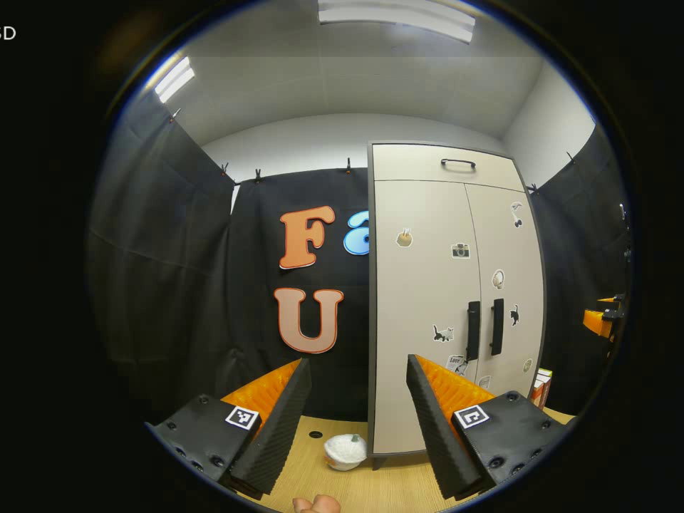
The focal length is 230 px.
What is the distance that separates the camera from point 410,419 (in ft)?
1.339

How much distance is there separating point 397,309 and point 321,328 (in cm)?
66.0

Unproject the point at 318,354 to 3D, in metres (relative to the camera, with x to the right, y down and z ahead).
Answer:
(-0.122, 0.543, 1.014)

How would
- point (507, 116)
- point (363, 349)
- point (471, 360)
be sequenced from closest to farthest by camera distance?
point (471, 360) < point (363, 349) < point (507, 116)

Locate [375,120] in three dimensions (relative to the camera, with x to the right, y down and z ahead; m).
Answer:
(0.329, -1.649, 2.005)

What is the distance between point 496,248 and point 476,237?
0.228ft

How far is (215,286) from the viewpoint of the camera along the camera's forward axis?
1.135 m

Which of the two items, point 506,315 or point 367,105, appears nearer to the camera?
point 506,315

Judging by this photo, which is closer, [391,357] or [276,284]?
[391,357]

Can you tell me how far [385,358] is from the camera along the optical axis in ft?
1.515

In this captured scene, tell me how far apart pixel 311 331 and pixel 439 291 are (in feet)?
2.484

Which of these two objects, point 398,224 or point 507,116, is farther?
point 507,116

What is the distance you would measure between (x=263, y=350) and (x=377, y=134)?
227.5 cm

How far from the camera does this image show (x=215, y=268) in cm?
117.3

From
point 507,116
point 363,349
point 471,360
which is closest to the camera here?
point 471,360

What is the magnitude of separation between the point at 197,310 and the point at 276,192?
2.969 ft

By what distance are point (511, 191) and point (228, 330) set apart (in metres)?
1.533

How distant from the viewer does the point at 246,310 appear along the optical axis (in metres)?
1.171

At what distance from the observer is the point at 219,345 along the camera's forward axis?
104.5cm

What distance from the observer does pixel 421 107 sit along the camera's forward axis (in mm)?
1874

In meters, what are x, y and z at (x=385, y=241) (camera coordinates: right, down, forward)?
(0.104, -0.042, 0.532)

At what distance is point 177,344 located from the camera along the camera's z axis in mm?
760

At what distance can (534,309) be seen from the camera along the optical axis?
0.458 meters
